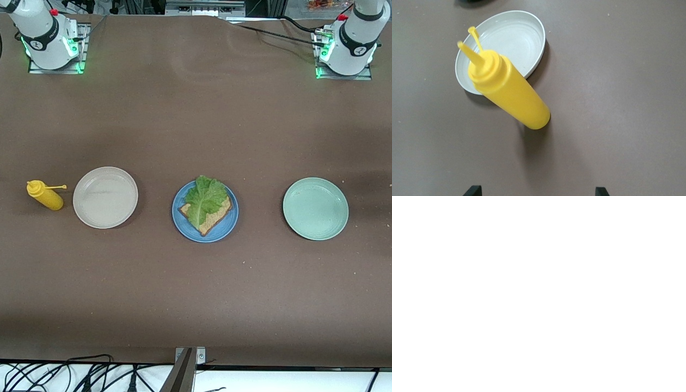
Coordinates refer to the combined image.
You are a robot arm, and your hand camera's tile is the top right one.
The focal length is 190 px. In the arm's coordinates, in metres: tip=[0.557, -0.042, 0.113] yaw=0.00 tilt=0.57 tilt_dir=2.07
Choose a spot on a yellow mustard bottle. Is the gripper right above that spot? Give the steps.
Yellow mustard bottle: at (509, 90)
Spot straight below the gripper: (570, 193)
Offset right in the picture: about -0.034 m
Offset up in the picture: about 0.102 m
Picture right, in the arm's axes = (cos(yaw), sin(yaw)) = (cos(0.00), sin(0.00)) = (1.000, 0.000)
Picture up, in the arm's axes = (-sin(yaw), cos(yaw)) = (0.000, 1.000)
Move = offset right * picture right + offset up * picture up = -0.034 * (1.000, 0.000) + 0.102 * (0.000, 1.000) = (-0.034, 0.102) m
Target = tip + move = (0.557, -0.042) + (-0.034, 0.102) = (0.523, 0.060) m
Length of the move = sqrt((-0.034)^2 + 0.102^2) = 0.108 m
Lined up (within 0.02 m)? 0.108 >= 0.02, so no
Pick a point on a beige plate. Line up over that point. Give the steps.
Beige plate: at (517, 40)
Spot straight below the gripper: (570, 193)
Offset right in the picture: about -0.095 m
Offset up in the picture: about 0.297 m
Picture right, in the arm's axes = (cos(yaw), sin(yaw)) = (cos(0.00), sin(0.00)) = (1.000, 0.000)
Picture up, in the arm's axes = (-sin(yaw), cos(yaw)) = (0.000, 1.000)
Move = offset right * picture right + offset up * picture up = -0.095 * (1.000, 0.000) + 0.297 * (0.000, 1.000) = (-0.095, 0.297) m
Target = tip + move = (0.557, -0.042) + (-0.095, 0.297) = (0.462, 0.255) m
Length of the move = sqrt((-0.095)^2 + 0.297^2) = 0.312 m
Already lined up (within 0.02 m)? 0.312 >= 0.02, so no
